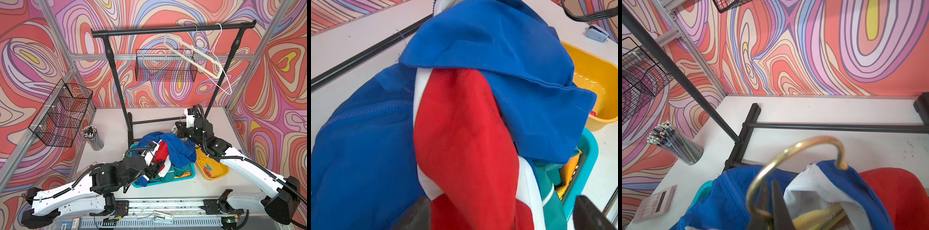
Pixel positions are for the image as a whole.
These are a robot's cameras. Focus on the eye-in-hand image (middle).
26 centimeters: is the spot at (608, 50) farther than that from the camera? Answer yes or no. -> Yes.
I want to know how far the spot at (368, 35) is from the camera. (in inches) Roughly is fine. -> It's about 23 inches away.
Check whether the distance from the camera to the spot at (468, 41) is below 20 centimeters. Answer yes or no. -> Yes.
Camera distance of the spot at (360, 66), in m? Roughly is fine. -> Depth: 0.52 meters.
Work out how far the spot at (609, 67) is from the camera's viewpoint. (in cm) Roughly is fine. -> The depth is 42 centimeters.
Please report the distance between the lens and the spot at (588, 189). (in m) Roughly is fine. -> Roughly 0.36 meters.
